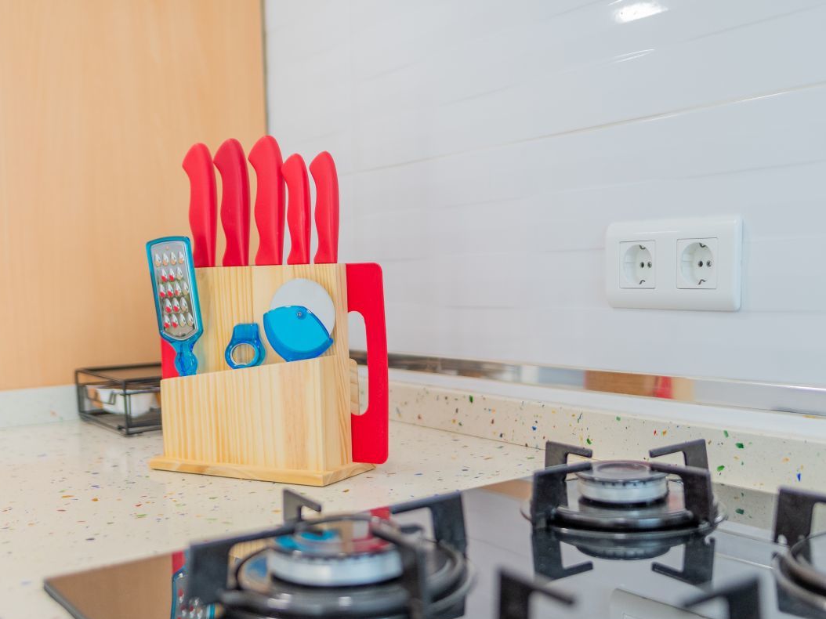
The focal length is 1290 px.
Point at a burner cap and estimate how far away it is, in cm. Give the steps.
Pixel: (334, 555)
Edge pixels: (269, 553), (398, 555)
Size in pixels = √((398 − 269)² + (555 − 553)²) = 129 px
Actual size ≈ 8.6 cm
Depth = focal length × actual size / size in pixels = 1290 × 8.6 / 129 = 86.0 cm
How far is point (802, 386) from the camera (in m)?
1.086
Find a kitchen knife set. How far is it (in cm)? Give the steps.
Pixel: (266, 328)
Edge pixels: (238, 142), (284, 481)
Size in pixels = √((284 − 238)² + (481 − 142)²) = 342 px
Actual size ≈ 31.8 cm
Depth = focal length × actual size / size in pixels = 1290 × 31.8 / 342 = 119.9 cm
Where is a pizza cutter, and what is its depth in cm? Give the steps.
Pixel: (299, 320)
Edge pixels: (293, 361), (306, 280)
Size in pixels = √((306 − 293)² + (361 − 280)²) = 82 px
Actual size ≈ 7.5 cm
Depth = focal length × actual size / size in pixels = 1290 × 7.5 / 82 = 118.0 cm
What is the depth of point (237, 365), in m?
1.207
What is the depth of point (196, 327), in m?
1.218
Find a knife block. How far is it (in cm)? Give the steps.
Pixel: (277, 389)
Edge pixels: (177, 471), (381, 290)
Size in pixels = √((381 − 177)² + (471 − 290)²) = 273 px
Actual size ≈ 25.2 cm
Depth = focal length × actual size / size in pixels = 1290 × 25.2 / 273 = 119.1 cm
